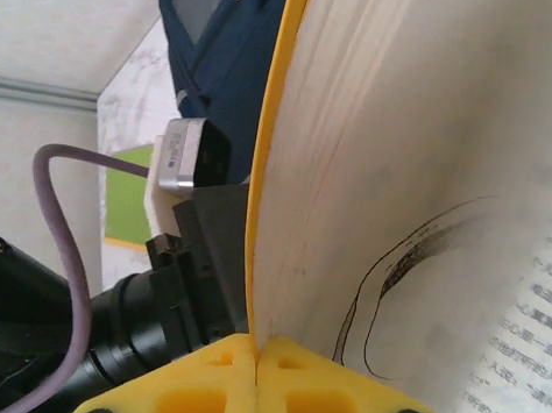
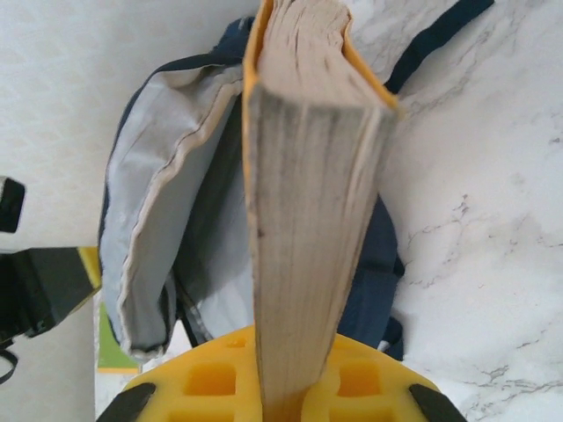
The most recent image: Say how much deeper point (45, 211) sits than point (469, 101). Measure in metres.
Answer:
0.434 metres
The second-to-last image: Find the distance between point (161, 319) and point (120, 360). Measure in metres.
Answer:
0.028 metres
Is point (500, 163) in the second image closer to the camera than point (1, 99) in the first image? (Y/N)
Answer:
Y
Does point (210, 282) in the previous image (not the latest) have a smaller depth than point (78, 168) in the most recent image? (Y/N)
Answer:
Y
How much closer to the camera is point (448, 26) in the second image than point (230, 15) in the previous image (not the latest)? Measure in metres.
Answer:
0.090 metres
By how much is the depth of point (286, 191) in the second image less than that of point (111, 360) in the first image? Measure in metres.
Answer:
0.145 metres
